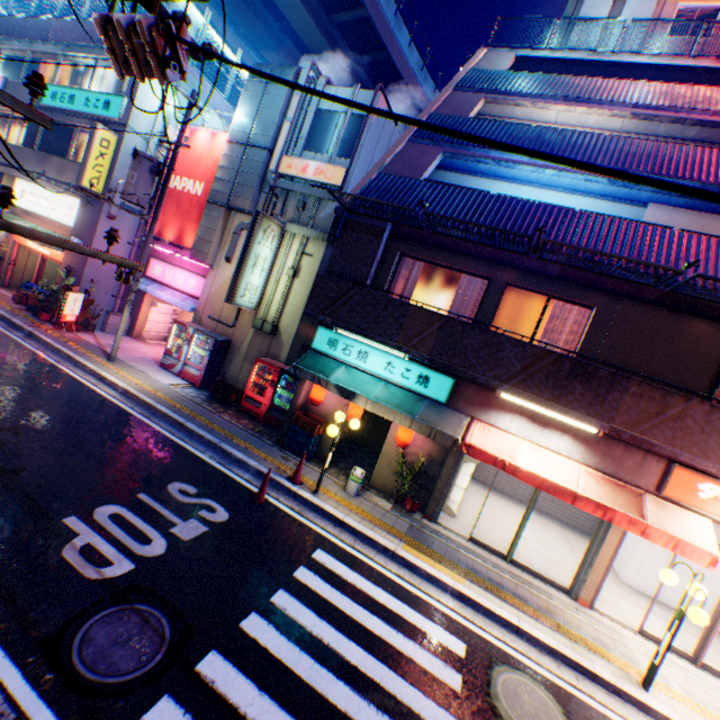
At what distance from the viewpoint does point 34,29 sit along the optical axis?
17.5 m

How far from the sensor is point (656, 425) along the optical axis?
7.14 metres

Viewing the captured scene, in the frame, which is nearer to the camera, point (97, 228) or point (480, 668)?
point (480, 668)

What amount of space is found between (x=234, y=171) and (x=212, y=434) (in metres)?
10.5

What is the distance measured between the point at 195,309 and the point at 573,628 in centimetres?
1603

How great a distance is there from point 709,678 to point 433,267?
11.4 metres

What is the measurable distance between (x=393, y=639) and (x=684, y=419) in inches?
268

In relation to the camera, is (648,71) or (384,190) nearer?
(384,190)

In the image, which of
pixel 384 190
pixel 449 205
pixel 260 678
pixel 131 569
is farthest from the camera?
pixel 384 190

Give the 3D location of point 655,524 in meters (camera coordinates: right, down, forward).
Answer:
(6.08, 3.39, 7.41)

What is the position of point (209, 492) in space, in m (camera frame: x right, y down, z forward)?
(-3.36, 2.96, 8.06)

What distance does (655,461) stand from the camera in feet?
26.2

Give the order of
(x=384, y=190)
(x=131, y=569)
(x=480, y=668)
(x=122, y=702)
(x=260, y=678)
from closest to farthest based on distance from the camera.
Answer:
(x=122, y=702), (x=260, y=678), (x=131, y=569), (x=480, y=668), (x=384, y=190)

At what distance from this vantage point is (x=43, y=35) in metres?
17.2

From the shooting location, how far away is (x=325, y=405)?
11734 mm

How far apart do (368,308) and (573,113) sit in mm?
9867

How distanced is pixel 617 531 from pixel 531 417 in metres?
3.18

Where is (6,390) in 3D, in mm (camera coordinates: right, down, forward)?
(-8922, 780, 9078)

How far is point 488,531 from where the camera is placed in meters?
10.9

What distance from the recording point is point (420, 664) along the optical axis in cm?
568

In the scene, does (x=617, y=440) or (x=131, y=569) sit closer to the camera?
(x=131, y=569)

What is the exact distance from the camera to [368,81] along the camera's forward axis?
31172 mm

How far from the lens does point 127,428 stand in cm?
948
